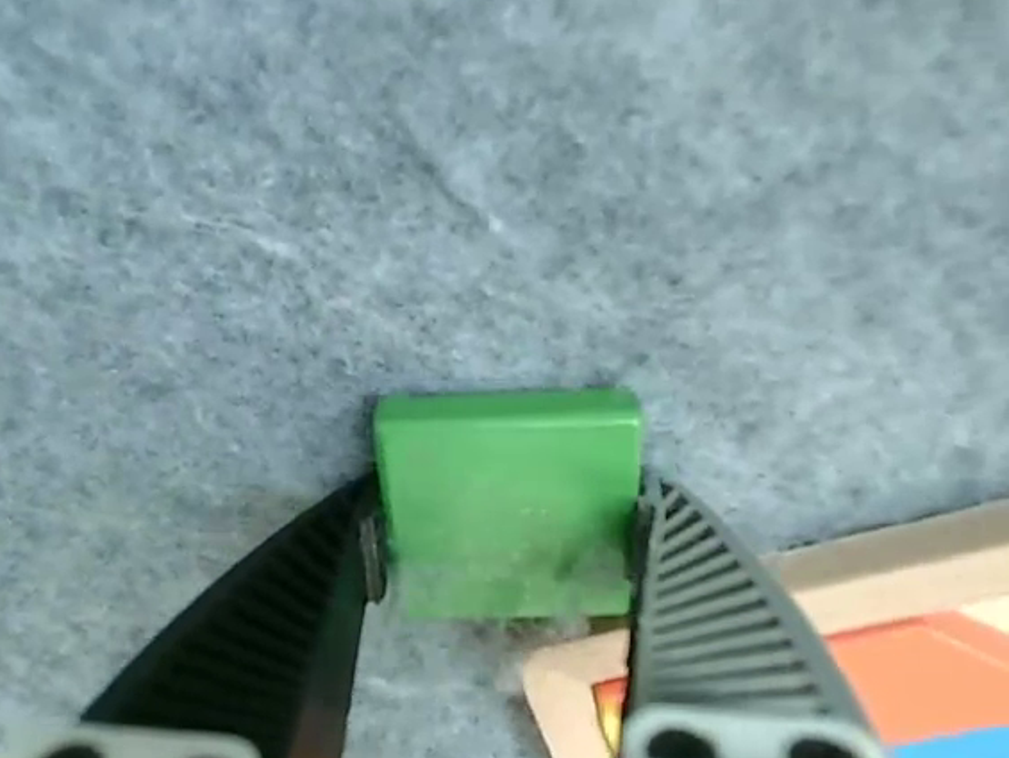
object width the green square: 3.6 cm
